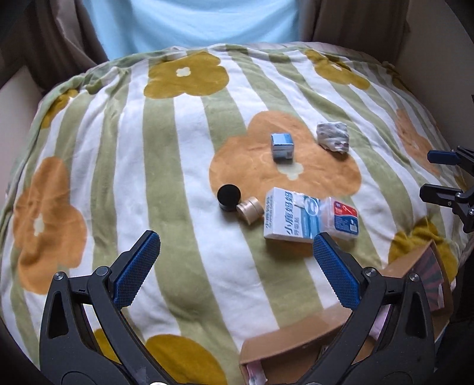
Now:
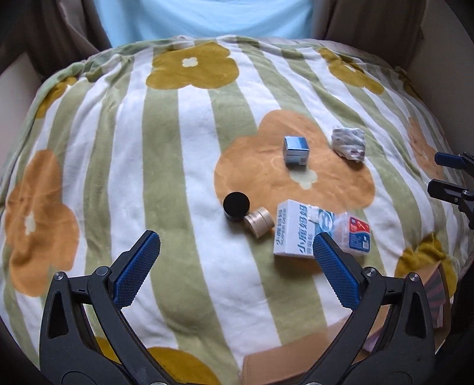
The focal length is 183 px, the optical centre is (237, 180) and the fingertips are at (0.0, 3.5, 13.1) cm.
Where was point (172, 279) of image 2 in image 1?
[173, 265]
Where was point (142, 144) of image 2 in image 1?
[143, 148]
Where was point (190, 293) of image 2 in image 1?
[190, 277]
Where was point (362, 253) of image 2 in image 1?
[350, 236]
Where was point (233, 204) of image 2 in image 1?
[226, 195]
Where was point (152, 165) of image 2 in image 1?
[153, 166]
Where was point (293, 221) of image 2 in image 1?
[279, 206]
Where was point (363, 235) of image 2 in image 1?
[350, 218]
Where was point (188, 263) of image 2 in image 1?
[188, 250]
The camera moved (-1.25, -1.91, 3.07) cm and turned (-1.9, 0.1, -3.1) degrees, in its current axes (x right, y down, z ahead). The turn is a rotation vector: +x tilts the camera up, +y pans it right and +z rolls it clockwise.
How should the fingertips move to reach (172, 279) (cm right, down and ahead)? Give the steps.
In image 1: (173, 265)
Lens distortion: too large to triangulate
Depth ≈ 19.5 cm
Right of the camera ≈ -8.2 cm
Down from the camera ≈ 12.5 cm
Offset = (right, down, depth) − fingertips = (-8.2, 12.5, 19.5) − (0.0, 3.5, 13.1) = (-8.2, 9.0, 6.4) cm
If I closed now, would that point be between the fingertips? no
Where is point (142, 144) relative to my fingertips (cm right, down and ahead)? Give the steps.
In image 1: (143, 148)
Lens distortion: too large to triangulate
Depth ≈ 28.5 cm
Right of the camera ≈ -16.7 cm
Down from the camera ≈ -6.3 cm
Offset = (right, down, depth) − fingertips = (-16.7, -6.3, 28.5) − (0.0, 3.5, 13.1) = (-16.7, -9.8, 15.4) cm
If I closed now, would that point be between the fingertips? no
